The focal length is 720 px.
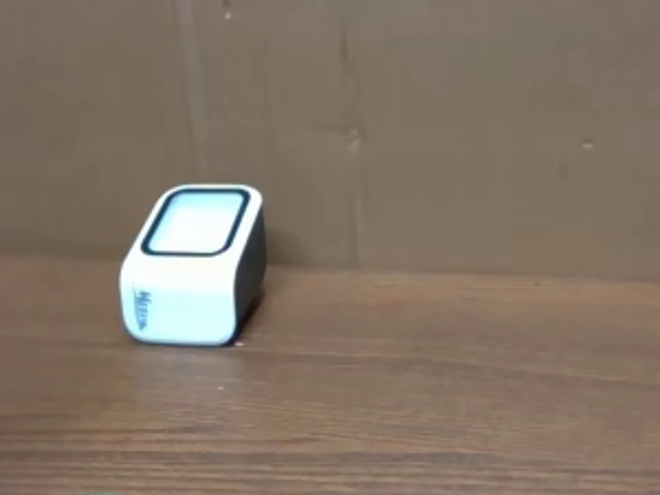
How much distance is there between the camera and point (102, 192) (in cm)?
70.9

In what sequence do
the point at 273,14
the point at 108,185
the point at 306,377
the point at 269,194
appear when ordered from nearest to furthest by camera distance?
the point at 306,377, the point at 273,14, the point at 269,194, the point at 108,185

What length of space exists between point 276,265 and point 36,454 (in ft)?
0.977

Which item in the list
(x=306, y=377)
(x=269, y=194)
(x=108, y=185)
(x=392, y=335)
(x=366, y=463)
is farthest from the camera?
(x=108, y=185)

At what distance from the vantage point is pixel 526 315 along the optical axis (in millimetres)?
539

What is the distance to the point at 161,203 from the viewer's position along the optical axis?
1.914 ft

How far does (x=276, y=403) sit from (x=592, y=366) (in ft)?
0.697

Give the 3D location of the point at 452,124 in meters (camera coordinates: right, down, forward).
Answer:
(0.100, -0.099, 0.585)

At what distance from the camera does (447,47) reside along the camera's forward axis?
565mm

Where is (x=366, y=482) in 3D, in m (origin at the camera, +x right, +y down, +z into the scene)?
(0.020, 0.127, 0.375)

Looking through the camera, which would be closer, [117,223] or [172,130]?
[172,130]

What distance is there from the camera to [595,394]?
1.424 feet

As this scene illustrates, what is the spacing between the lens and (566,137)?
56.2 cm

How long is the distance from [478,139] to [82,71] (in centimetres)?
36.1

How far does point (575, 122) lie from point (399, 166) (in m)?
0.146

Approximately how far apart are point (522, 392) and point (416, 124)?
0.820ft

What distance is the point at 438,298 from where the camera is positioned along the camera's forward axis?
1.898 ft

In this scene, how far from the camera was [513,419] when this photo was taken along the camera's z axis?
418 mm

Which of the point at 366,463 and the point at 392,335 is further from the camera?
the point at 392,335

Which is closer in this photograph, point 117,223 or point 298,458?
point 298,458

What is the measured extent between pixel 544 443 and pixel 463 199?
0.259m

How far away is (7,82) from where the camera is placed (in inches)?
27.47

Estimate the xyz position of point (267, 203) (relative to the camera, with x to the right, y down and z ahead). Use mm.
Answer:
(-56, -39, 660)
